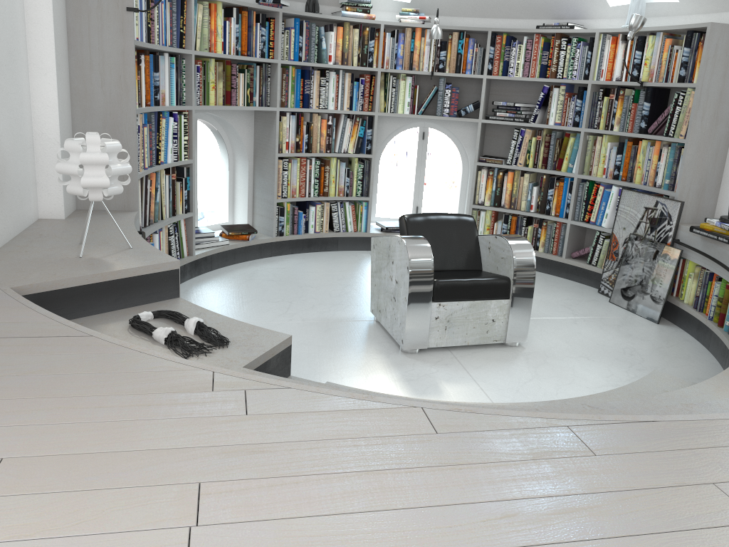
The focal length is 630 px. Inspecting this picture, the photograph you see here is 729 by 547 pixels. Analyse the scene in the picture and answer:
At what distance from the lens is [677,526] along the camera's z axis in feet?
4.05

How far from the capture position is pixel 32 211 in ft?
10.7

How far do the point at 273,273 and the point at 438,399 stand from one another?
89.7 inches

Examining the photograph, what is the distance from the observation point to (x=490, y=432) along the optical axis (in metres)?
1.53

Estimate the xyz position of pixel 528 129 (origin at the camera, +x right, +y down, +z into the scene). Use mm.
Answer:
(1430, -1085, 5499)

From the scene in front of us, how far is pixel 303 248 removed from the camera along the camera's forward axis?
573 centimetres

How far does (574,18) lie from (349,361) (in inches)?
147

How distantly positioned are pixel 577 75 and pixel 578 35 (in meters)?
0.40

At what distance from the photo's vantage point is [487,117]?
5615mm

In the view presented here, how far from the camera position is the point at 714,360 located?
3.89 m

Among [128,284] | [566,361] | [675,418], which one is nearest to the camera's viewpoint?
[675,418]

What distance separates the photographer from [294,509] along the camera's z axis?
3.97 ft

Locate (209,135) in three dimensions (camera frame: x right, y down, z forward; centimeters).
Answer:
(-629, -483, 2563)

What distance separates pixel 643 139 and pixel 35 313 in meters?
4.36

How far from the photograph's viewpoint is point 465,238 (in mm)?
4145

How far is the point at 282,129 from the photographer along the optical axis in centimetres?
534

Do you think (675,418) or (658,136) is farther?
(658,136)

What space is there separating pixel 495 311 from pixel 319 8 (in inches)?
122

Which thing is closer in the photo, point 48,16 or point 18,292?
point 18,292

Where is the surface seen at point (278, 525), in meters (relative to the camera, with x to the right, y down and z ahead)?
(-0.16, 0.50, 1.16)

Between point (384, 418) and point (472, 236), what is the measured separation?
2.73 meters

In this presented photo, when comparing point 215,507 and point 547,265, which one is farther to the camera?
point 547,265

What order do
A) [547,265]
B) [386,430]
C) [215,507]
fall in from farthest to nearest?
[547,265], [386,430], [215,507]
